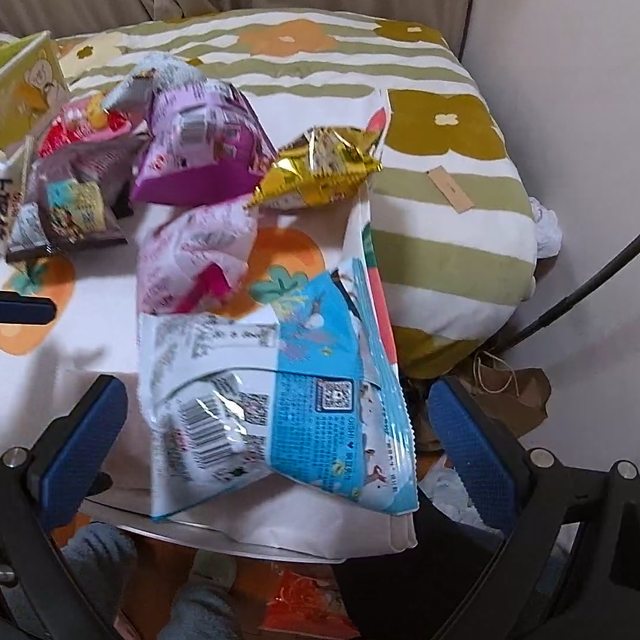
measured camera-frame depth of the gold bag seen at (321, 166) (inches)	8.5
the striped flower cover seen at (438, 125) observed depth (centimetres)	60.2
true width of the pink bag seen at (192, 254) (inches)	3.0
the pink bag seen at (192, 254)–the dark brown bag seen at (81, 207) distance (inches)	3.7
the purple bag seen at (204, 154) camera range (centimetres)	23.8
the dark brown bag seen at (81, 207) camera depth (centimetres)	22.2
